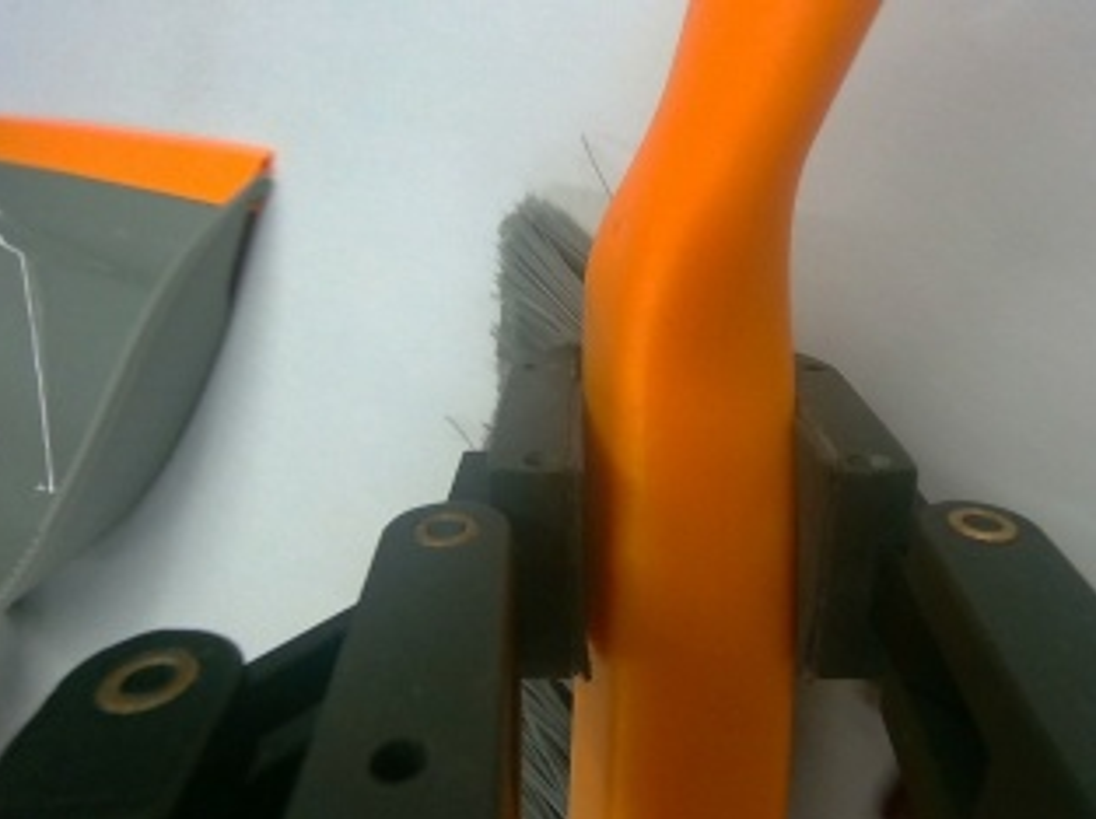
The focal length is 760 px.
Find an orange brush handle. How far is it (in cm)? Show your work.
Pixel: (681, 740)
Edge pixels: (588, 404), (790, 427)
Span in the image = √((790 − 588)² + (427 − 404)²) = 203 px
Actual span ≈ 2.2 cm
Depth = focal length × actual span / span in the image = 760 × 2.2 / 203 = 8.2 cm
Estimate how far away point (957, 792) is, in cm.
6.2
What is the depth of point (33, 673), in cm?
23.5
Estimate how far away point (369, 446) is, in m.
0.164
